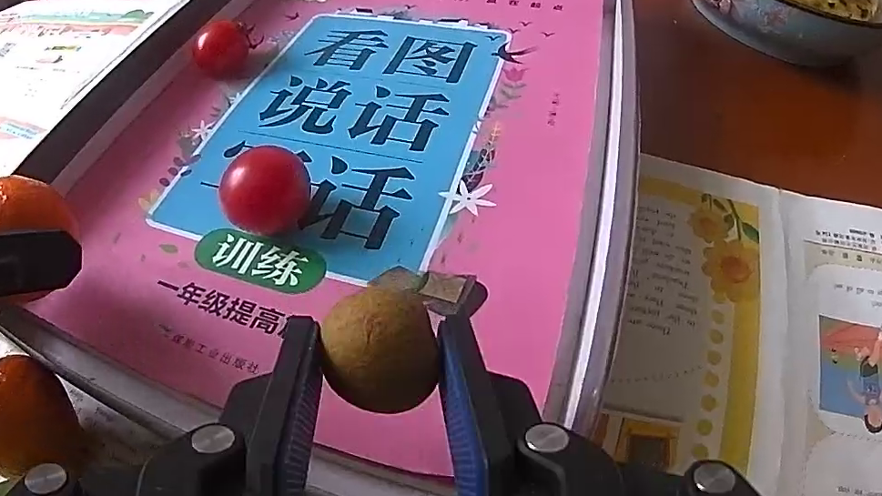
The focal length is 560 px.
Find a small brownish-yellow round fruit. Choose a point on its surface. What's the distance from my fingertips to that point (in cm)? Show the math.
Where the fingertips would meet: at (387, 342), depth ≈ 12.9 cm
Small brownish-yellow round fruit: at (380, 349), depth ≈ 10.7 cm
Forward = object depth − fingertip depth = 10.7 − 12.9 = -2.2 cm
Right of the fingertips ≈ -0.1 cm
Down from the fingertips ≈ -0.5 cm
Distance = √(forward² + right² + down²) = √((-2.2)² + (-0.1)² + (-0.5)²) = 2.3 cm
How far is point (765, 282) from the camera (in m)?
0.173
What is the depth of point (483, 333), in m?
0.163
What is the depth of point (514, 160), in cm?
21.4
